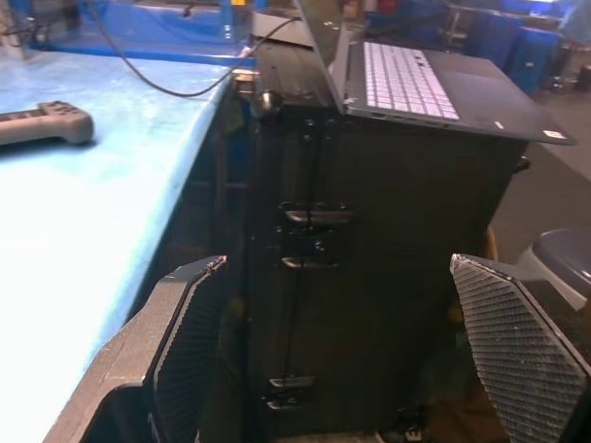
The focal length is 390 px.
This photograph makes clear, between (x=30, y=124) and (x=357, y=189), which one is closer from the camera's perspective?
(x=30, y=124)

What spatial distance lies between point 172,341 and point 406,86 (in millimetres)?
463

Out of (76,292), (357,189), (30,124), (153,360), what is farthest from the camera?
(357,189)

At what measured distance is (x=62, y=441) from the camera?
5.4 centimetres

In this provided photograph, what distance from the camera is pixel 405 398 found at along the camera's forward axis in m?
0.795

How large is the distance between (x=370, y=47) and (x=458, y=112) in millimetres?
259

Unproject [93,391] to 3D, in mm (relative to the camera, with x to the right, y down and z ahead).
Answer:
(-32, 27, 60)

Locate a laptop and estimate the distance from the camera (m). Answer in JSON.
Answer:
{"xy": [406, 84], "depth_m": 0.471}

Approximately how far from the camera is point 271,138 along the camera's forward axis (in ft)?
1.377

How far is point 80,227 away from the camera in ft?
0.973

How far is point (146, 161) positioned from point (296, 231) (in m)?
0.197

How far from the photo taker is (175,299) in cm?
7.7

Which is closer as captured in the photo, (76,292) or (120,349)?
(120,349)

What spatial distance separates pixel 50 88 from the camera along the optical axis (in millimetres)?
549

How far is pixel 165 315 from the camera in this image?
73 mm

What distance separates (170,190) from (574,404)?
350 millimetres

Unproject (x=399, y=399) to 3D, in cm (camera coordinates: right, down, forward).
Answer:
(21.6, 37.3, 79.5)

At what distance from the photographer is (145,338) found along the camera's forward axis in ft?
0.224
